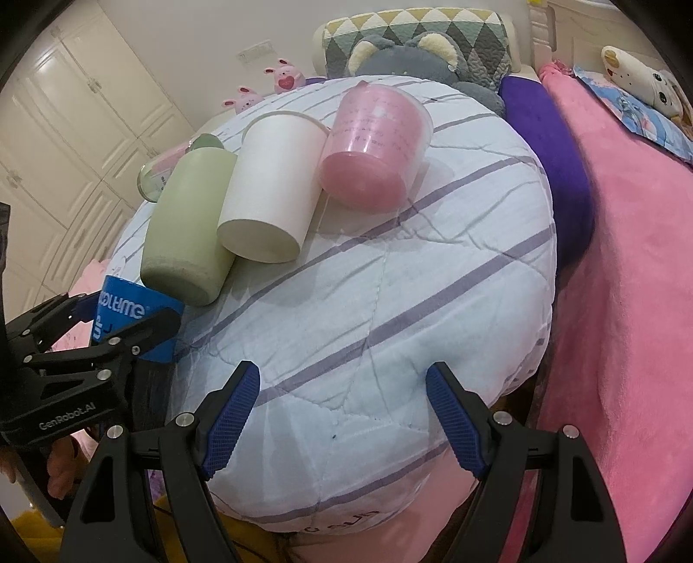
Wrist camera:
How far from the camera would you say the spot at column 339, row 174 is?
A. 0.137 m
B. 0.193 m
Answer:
A
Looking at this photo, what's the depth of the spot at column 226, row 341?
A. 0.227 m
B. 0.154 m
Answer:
B
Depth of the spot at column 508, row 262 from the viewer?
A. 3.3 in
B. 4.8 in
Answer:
B
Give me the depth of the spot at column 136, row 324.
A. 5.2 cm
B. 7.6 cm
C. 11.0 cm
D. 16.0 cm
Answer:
C
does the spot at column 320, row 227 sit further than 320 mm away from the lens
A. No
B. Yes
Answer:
A
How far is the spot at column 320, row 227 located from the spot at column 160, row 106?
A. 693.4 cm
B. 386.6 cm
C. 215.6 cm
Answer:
C
